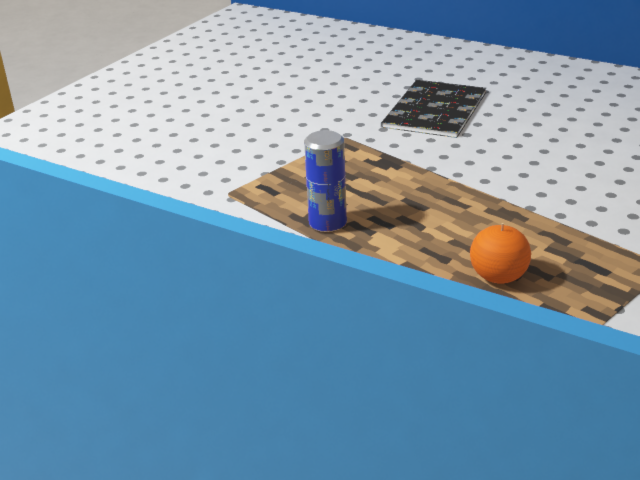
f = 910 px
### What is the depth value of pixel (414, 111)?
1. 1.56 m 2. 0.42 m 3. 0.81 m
1

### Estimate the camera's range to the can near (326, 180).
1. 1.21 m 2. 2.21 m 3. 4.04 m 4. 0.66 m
1

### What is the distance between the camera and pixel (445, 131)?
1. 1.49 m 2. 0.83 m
1

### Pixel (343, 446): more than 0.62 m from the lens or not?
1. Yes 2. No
1

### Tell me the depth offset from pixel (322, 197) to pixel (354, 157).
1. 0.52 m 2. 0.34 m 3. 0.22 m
3

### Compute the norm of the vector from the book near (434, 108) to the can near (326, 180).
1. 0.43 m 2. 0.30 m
1

